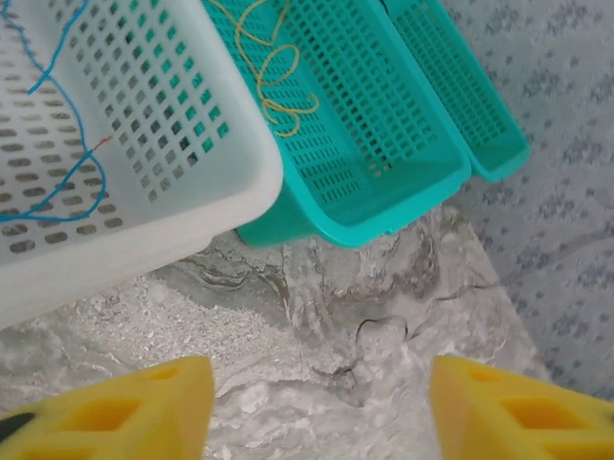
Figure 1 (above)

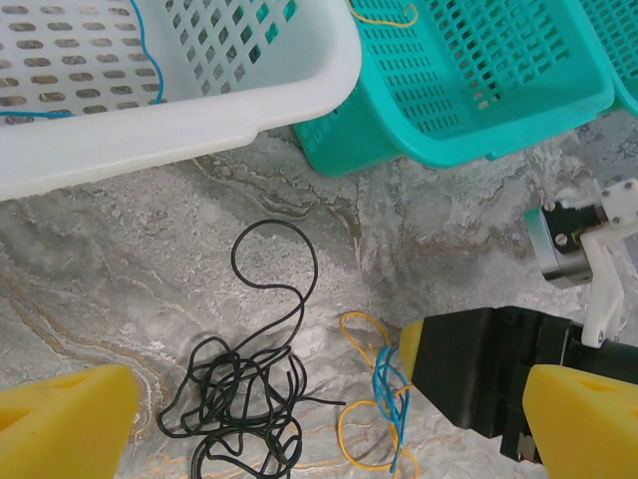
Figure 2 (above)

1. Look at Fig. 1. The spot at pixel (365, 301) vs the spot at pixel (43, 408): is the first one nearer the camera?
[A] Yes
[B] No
[B] No
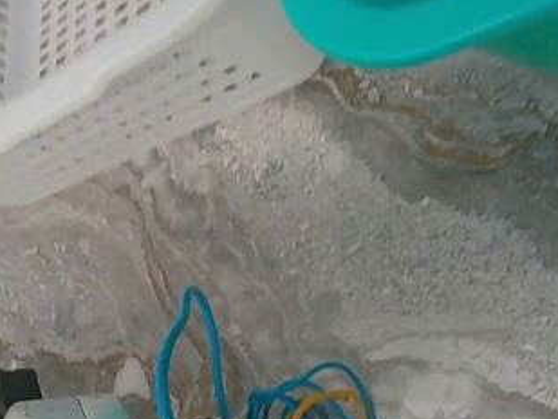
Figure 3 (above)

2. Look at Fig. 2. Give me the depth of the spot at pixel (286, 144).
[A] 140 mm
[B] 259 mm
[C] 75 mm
[B] 259 mm
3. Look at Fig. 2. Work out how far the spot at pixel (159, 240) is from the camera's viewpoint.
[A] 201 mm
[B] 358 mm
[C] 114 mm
[A] 201 mm
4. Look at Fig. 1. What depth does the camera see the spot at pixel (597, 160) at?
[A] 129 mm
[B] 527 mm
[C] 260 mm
[B] 527 mm
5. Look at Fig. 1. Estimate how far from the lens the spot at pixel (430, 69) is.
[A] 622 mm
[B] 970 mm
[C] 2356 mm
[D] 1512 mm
[A] 622 mm
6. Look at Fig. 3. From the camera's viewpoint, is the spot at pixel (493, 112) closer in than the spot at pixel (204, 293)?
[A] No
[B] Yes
[B] Yes
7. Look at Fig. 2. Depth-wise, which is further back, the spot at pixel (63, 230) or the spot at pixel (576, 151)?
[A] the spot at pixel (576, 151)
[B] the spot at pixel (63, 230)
[A] the spot at pixel (576, 151)
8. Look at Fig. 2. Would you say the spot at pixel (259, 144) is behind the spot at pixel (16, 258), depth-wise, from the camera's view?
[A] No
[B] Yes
[B] Yes
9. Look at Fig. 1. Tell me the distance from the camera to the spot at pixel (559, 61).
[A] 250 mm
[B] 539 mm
[B] 539 mm
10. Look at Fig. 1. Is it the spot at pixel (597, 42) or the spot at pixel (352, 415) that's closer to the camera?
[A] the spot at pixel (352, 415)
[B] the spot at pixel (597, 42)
[A] the spot at pixel (352, 415)
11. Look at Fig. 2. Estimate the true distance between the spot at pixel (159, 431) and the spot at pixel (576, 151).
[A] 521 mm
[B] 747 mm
[A] 521 mm
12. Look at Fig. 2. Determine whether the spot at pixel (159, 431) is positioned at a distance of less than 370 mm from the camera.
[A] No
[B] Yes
[B] Yes
